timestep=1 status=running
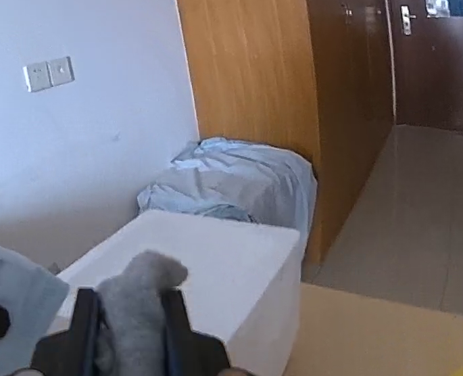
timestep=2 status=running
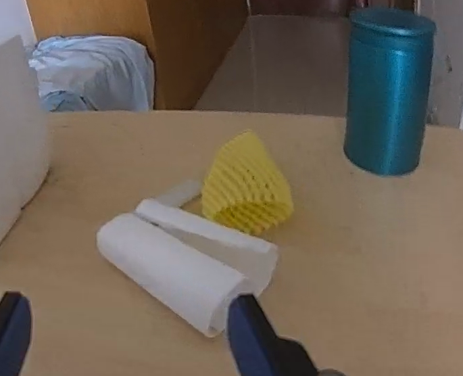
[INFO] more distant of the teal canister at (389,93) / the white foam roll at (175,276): the teal canister
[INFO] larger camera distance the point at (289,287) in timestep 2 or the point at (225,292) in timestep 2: the point at (289,287) in timestep 2
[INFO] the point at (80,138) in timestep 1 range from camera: 4 ft
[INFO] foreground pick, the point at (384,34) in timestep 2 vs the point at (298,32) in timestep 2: the point at (384,34) in timestep 2
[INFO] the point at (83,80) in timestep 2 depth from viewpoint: 4 ft
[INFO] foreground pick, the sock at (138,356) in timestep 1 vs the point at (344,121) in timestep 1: the sock at (138,356) in timestep 1
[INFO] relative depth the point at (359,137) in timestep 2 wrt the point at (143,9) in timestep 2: -4 ft
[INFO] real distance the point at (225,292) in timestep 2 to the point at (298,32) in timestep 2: 11 ft
